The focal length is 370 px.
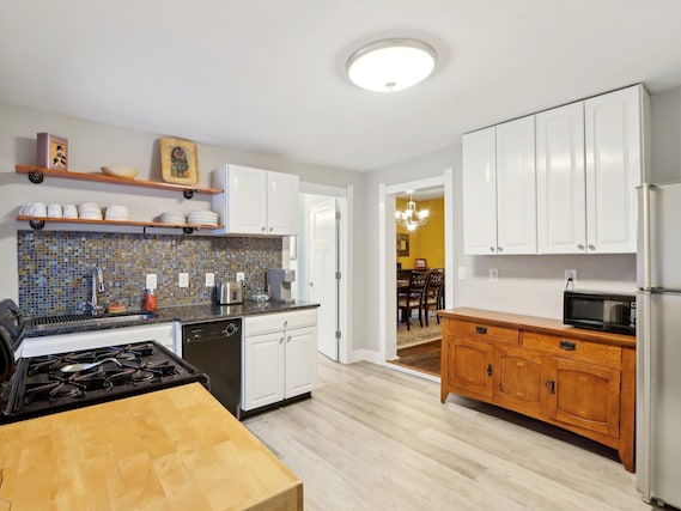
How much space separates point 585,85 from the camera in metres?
2.39

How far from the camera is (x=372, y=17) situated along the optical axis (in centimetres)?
166

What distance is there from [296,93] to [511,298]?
8.01ft

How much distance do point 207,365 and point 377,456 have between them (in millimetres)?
1355

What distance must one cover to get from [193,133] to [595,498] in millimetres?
3666

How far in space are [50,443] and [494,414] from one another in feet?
10.1

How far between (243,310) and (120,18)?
205 cm

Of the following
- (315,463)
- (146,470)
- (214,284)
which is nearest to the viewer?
(146,470)

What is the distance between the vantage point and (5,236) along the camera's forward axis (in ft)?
7.80

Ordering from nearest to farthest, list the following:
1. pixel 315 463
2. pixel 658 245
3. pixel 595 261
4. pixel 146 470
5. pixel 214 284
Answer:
pixel 146 470 → pixel 658 245 → pixel 315 463 → pixel 595 261 → pixel 214 284

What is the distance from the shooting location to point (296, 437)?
8.68 feet

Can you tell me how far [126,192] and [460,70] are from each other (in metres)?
2.60

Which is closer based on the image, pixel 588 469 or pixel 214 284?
pixel 588 469

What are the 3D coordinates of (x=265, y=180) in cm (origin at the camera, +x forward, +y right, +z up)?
(333, -70, 69)

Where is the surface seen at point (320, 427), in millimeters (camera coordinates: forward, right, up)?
(2800, -161, -1319)

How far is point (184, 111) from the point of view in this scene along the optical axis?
8.67ft

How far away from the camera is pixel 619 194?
8.02ft

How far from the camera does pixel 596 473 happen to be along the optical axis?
88.5 inches

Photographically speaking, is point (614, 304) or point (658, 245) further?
point (614, 304)

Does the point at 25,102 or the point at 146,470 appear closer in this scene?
the point at 146,470

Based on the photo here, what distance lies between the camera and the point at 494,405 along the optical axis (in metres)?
3.01

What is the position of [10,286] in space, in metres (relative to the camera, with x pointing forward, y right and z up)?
(2.37, -2.22, -0.21)

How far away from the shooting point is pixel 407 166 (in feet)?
13.6
